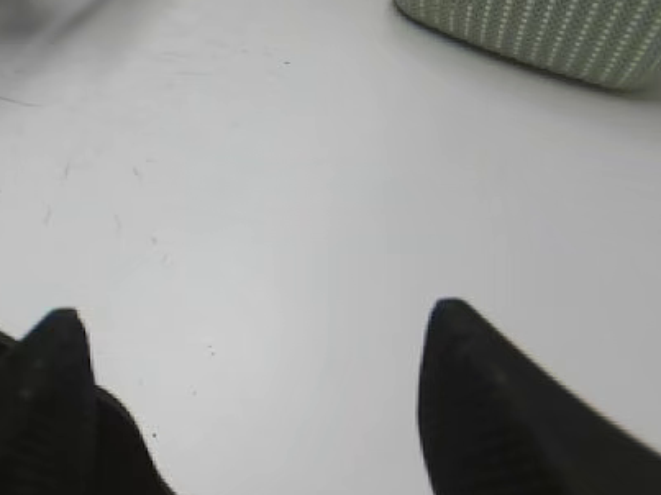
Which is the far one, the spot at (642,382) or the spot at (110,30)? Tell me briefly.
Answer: I'd go with the spot at (110,30).
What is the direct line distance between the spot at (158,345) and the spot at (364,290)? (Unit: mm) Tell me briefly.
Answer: Roughly 102 millimeters in a straight line.
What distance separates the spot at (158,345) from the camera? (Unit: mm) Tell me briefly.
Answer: Looks like 371 millimeters.
